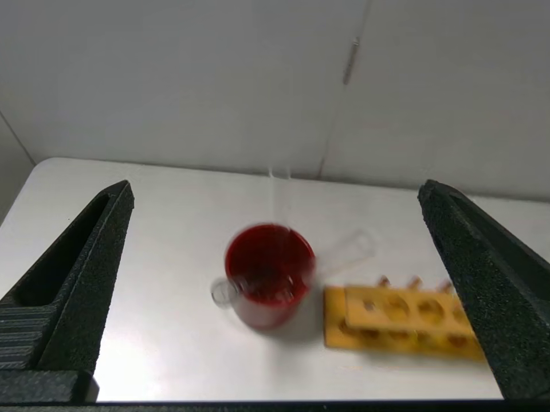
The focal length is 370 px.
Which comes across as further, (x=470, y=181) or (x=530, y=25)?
(x=470, y=181)

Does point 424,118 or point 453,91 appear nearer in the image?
point 453,91

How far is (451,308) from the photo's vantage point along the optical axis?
1.067ft

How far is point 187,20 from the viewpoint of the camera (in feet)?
1.108

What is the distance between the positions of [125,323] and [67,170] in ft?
0.806

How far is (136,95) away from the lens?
413mm

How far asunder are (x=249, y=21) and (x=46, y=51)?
0.722ft

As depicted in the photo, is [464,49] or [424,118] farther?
[424,118]

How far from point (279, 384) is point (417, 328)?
5.60 inches

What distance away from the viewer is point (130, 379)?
1.154 feet

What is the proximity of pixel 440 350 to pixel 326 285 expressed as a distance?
0.129 m

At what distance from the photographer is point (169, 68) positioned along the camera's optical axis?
0.382 m

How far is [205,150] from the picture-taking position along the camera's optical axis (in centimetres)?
48.3

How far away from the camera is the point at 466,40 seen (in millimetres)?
343

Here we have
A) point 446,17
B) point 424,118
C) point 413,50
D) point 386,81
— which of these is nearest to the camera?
point 446,17

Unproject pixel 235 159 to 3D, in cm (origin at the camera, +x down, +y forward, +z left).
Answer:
(-6.3, 49.5, 5.4)

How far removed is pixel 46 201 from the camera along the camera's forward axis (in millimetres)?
462

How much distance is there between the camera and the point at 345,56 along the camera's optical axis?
1.192 ft

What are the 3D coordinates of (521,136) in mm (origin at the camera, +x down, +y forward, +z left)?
(-78, 432, -276)

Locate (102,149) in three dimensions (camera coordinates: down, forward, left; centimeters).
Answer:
(-7.8, 49.2, 23.8)

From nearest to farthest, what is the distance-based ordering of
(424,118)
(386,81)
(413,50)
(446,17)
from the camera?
(446,17) → (413,50) → (386,81) → (424,118)

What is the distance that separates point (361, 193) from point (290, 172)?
0.099m

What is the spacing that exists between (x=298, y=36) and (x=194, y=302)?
292mm
